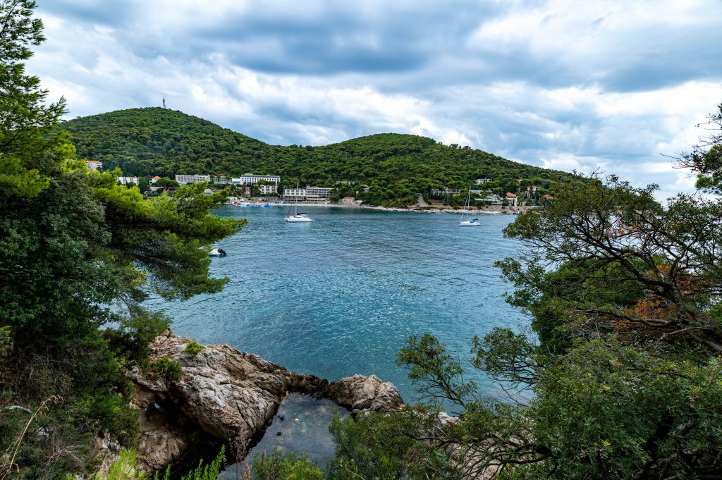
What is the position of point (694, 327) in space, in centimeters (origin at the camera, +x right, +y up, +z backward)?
(624, -163, -629)

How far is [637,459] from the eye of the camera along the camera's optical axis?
364cm

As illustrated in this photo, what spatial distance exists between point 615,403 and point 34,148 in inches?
477

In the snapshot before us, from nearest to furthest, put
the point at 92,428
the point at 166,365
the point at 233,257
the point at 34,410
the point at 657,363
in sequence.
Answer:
the point at 657,363, the point at 34,410, the point at 92,428, the point at 166,365, the point at 233,257

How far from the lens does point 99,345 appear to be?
9.38 m

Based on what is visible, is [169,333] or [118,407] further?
[169,333]

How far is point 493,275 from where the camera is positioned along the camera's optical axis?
111 ft

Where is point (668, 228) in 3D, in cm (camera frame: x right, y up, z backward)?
(700, 27, -765)

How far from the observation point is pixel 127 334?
38.8 ft

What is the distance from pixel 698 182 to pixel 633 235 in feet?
5.49

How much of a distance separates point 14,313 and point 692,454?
12.0 m

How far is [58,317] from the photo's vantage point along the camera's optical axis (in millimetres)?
8523

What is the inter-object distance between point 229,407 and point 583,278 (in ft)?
38.5

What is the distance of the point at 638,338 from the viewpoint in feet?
25.7

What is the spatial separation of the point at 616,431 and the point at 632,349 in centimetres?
206

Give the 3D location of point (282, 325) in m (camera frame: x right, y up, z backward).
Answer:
(-4.96, -5.43, -21.23)

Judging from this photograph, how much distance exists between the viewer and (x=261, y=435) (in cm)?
1196

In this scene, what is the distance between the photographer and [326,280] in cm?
3123

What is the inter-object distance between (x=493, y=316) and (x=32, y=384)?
23056mm

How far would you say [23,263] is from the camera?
311 inches

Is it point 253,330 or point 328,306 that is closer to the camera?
point 253,330

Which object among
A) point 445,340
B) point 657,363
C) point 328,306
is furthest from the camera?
point 328,306

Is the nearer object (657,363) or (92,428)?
(657,363)
